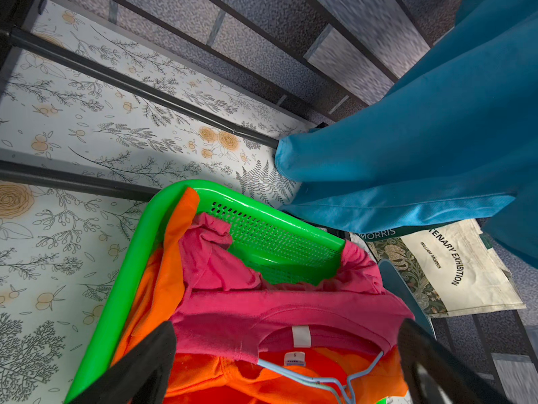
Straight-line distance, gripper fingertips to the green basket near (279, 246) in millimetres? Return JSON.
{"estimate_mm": 279}
